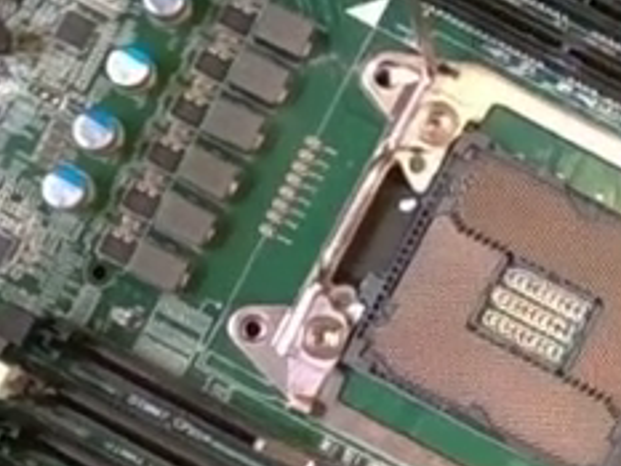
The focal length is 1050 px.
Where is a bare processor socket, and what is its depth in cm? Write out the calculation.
Position in the image: (531, 304)
Opposite edges: (480, 427), (593, 201)
Size in the image = sqrt((593 - 480)^2 + (427 - 201)^2) = 253 px
Real size ≈ 4.9 cm
Distance from the camera = focal length * real size / size in the image = 1050 * 4.9 / 253 = 20.3 cm
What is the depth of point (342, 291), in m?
0.205
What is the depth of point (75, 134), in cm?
20.2
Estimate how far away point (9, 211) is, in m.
0.211
